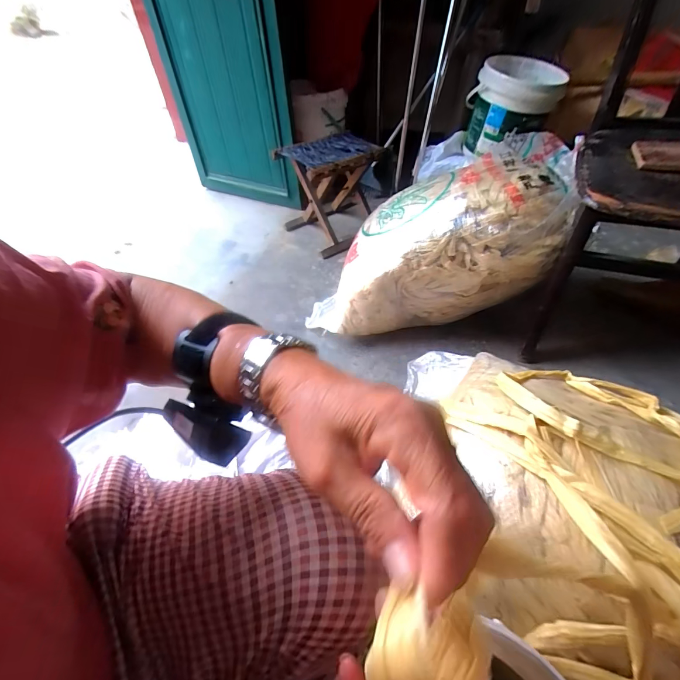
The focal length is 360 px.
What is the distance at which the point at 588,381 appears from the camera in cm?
59.9

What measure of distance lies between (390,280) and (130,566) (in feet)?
2.260

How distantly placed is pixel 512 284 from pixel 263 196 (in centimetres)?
110.0

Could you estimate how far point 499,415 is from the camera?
1.768 feet

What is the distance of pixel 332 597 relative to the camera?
212mm

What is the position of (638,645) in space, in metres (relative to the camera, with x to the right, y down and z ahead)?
(0.267, 0.272, 0.324)

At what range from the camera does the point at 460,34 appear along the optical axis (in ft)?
4.725

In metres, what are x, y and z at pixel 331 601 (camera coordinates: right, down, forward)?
(-0.005, 0.152, 0.211)

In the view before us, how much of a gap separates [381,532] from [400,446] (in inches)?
1.46

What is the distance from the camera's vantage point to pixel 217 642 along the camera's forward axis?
9.25 inches

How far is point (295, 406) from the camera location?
0.184 metres

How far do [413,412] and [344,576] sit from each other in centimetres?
13.1

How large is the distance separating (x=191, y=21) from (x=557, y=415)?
147.1cm

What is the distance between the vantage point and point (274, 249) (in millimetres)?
1316

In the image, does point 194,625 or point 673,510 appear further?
point 673,510

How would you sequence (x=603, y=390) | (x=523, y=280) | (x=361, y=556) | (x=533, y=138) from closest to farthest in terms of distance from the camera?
(x=361, y=556), (x=603, y=390), (x=523, y=280), (x=533, y=138)

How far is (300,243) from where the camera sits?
132.5 cm

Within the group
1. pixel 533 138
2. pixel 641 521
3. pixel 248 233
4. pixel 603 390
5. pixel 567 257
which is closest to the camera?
pixel 641 521

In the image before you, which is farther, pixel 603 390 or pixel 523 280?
pixel 523 280

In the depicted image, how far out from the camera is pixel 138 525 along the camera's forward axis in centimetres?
28.0

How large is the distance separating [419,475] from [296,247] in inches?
48.94

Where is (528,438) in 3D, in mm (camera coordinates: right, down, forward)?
(248, 130, 479)

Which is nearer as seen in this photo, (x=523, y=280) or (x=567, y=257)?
(x=567, y=257)
